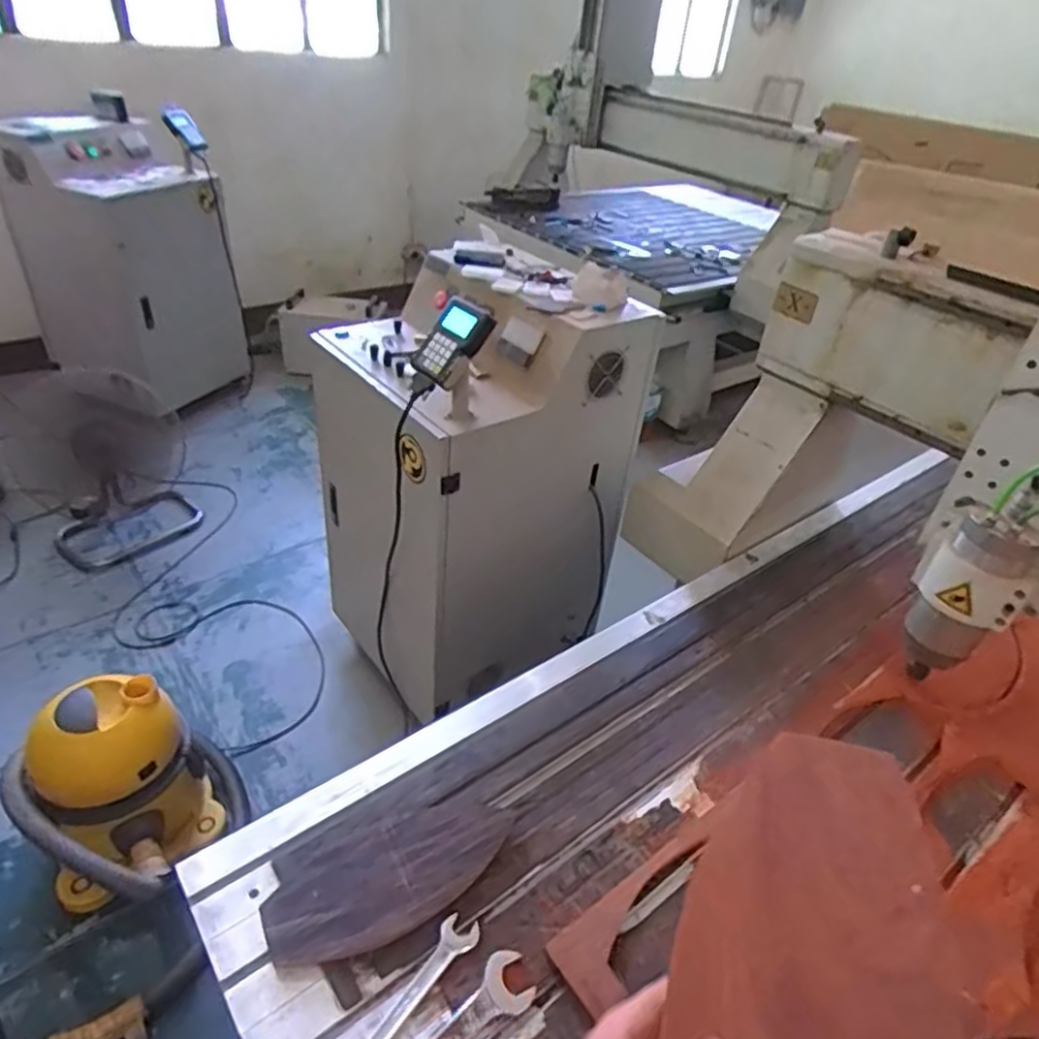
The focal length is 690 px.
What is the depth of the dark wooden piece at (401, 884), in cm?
78.0
